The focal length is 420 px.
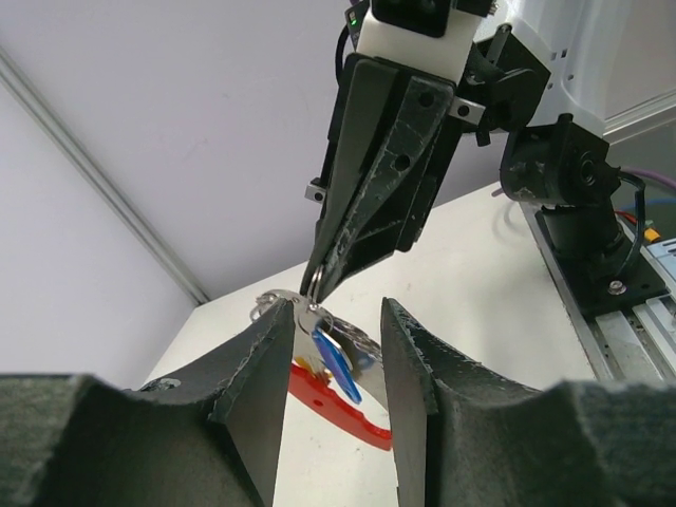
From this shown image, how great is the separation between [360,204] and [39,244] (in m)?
0.74

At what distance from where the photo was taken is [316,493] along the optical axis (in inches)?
14.75

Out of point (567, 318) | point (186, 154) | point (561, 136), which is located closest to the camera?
point (561, 136)

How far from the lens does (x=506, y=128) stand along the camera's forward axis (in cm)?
31.1

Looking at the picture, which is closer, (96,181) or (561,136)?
(561,136)

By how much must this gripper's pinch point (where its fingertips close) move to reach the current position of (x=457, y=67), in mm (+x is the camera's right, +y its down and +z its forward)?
(61, -116, 62)

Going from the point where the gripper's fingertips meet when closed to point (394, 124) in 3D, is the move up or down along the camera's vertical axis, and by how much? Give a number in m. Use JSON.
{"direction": "up", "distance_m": 0.086}

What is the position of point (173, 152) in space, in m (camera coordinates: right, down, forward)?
(-0.321, -0.205, 0.804)

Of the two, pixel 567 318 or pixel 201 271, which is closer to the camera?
pixel 567 318

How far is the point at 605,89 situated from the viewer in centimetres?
37.5

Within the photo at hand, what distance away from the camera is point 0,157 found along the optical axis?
2.339 ft

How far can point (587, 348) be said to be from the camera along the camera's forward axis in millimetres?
352

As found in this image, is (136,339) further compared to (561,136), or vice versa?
(136,339)

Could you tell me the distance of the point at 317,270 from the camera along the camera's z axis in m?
0.20

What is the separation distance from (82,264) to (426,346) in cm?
84.1

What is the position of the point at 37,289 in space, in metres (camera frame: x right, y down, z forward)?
(-0.504, 0.054, 0.686)

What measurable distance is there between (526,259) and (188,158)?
2.089 ft

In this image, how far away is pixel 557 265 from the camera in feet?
1.46

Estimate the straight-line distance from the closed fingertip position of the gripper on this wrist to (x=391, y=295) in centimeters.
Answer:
42.6

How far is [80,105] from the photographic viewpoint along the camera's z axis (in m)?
0.79

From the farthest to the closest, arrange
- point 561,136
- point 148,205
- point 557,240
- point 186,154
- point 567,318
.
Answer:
point 148,205 > point 186,154 > point 557,240 > point 567,318 > point 561,136

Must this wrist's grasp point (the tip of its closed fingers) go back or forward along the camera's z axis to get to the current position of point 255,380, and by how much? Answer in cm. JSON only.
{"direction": "back", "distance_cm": 6.6}

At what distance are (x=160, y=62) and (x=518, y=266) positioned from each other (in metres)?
0.67

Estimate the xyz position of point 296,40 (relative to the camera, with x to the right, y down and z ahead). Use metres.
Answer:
(-0.067, -0.345, 0.653)

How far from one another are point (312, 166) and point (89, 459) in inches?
29.79

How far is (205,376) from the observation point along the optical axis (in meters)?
0.08

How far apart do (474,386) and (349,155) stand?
0.16 m
